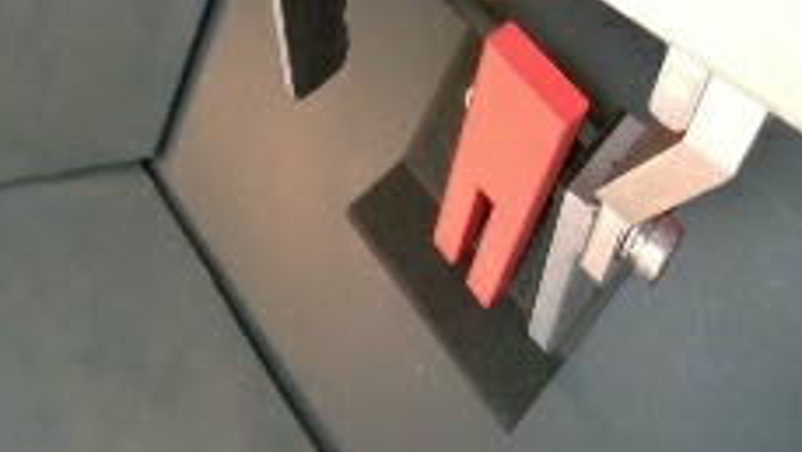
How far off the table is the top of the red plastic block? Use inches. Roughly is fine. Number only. 3
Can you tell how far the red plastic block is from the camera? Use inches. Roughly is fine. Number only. 8
